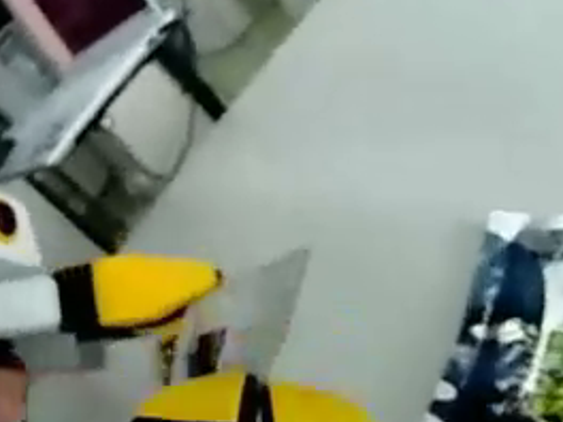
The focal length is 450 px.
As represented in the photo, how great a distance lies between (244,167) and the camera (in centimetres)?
42.8

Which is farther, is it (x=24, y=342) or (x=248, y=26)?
(x=248, y=26)

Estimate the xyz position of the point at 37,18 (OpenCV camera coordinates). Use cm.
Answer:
(-41.3, -32.1, 63.5)

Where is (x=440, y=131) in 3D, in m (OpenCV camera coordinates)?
(0.110, -0.053, 0.296)

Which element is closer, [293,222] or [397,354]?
[397,354]

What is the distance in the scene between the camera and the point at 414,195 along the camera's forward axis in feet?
0.893

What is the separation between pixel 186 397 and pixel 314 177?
268 millimetres

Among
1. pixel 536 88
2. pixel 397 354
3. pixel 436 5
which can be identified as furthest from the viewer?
pixel 436 5

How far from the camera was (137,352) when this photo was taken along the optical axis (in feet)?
1.060

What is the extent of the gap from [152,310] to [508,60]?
0.299 meters

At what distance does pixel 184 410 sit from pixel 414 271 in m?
0.173

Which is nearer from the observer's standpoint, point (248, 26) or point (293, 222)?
point (293, 222)

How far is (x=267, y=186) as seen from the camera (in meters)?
0.378

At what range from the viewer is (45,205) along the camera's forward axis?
1.574 metres

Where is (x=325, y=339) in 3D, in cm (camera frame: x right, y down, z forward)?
(2.4, 7.0, 23.8)

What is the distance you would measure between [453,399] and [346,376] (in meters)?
0.059

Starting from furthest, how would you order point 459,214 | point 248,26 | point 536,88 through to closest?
point 248,26, point 536,88, point 459,214

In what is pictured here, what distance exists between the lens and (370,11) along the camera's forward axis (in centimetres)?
51.9

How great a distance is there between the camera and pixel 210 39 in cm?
339.9

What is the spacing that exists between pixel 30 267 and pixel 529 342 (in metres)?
0.254

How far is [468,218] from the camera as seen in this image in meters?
0.235

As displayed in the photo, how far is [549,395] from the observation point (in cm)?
14.6

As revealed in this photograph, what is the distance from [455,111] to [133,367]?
0.299 metres
